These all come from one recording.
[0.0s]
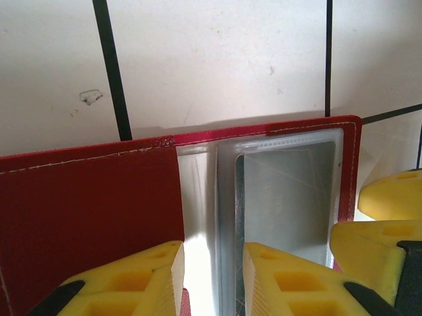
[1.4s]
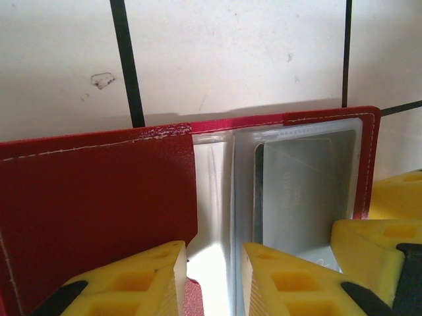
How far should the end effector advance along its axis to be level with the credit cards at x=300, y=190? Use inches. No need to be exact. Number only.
1
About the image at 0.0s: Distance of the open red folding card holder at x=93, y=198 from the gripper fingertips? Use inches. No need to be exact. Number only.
2
